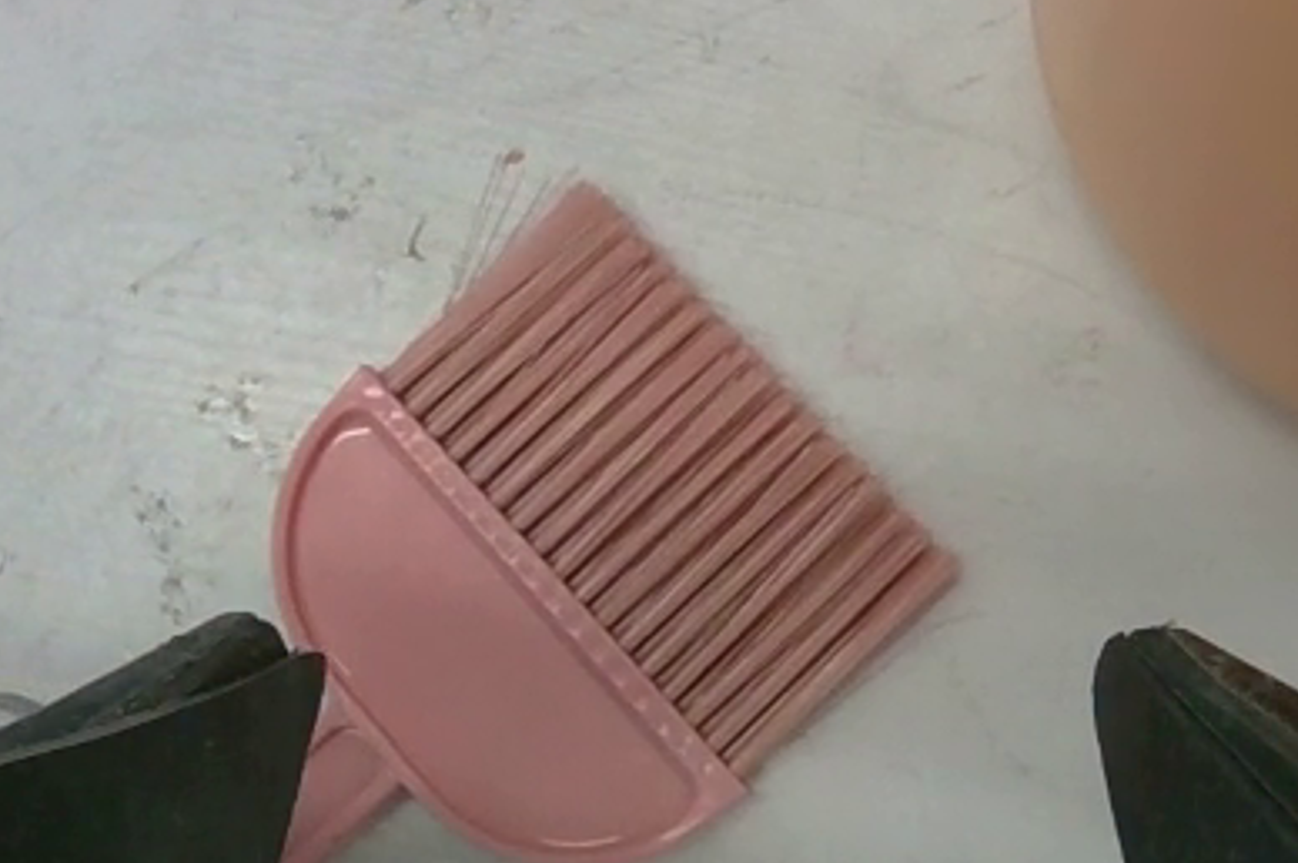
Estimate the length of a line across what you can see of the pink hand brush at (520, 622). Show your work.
Real size ≈ 12.1 cm
Endpoints: (323, 416), (707, 817)
Size in the image = √((707 − 323)² + (817 − 416)²) = 555 px
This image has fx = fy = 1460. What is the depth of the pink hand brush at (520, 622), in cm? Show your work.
Depth = focal length × real size ÷ size in the image = 1460 × 12.1 ÷ 555 = 31.8 cm
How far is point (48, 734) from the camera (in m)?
0.11
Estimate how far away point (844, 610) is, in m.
0.30
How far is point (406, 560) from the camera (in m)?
0.32
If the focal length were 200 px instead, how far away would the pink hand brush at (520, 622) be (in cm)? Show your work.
Depth = focal length × real size ÷ size in the image = 200 × 12.1 ÷ 555 = 4.4 cm
